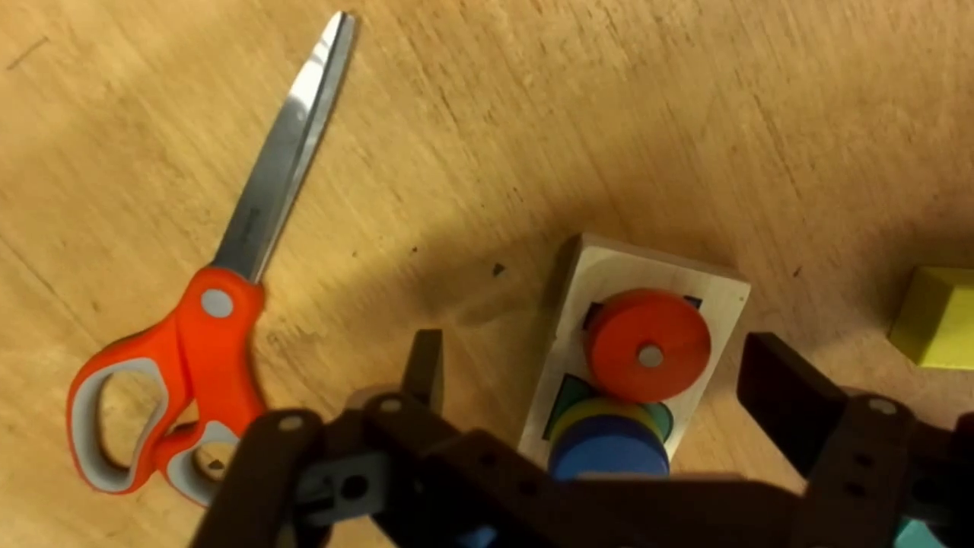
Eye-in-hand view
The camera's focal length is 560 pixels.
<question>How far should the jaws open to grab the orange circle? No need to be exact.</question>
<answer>4 centimetres</answer>
